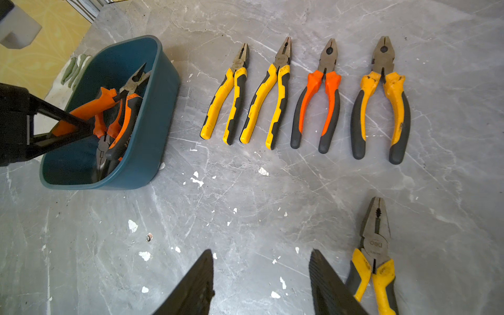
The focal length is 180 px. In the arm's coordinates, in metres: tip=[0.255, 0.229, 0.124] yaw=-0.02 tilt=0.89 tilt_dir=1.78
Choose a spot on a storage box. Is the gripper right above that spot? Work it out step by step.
Storage box: at (152, 109)
Where the gripper would land: (285, 248)
Offset right in the image ≈ -0.180 m
Offset up in the image ≈ 0.171 m
Image right, in the arm's axes = (cos(yaw), sin(yaw)) = (cos(-0.02), sin(-0.02)) = (1.000, -0.020)
Image up, in the arm's axes = (-sin(yaw), cos(yaw)) = (0.020, 1.000)
Move = offset right × image right + offset up × image up = -0.180 × (1.000, -0.020) + 0.171 × (0.020, 1.000) = (-0.177, 0.175) m
New position = tip + move = (0.255, 0.229) + (-0.177, 0.175) = (0.078, 0.404) m
Length of the move = √((-0.177)² + 0.175²) = 0.249 m
Lined up (within 0.02 m)? 0.249 ≥ 0.02, so no
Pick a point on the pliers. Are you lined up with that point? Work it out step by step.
Pliers: at (328, 58)
Where the gripper would land: (285, 248)
Offset right in the image ≈ 0.074 m
Offset up in the image ≈ 0.229 m
Image right, in the arm's axes = (cos(yaw), sin(yaw)) = (cos(-0.02), sin(-0.02)) = (1.000, -0.020)
Image up, in the arm's axes = (-sin(yaw), cos(yaw)) = (0.020, 1.000)
Move = offset right × image right + offset up × image up = 0.074 × (1.000, -0.020) + 0.229 × (0.020, 1.000) = (0.079, 0.228) m
New position = tip + move = (0.255, 0.229) + (0.079, 0.228) = (0.334, 0.457) m
Length of the move = √(0.079² + 0.228²) = 0.241 m
Lined up (within 0.02 m)? 0.241 ≥ 0.02, so no
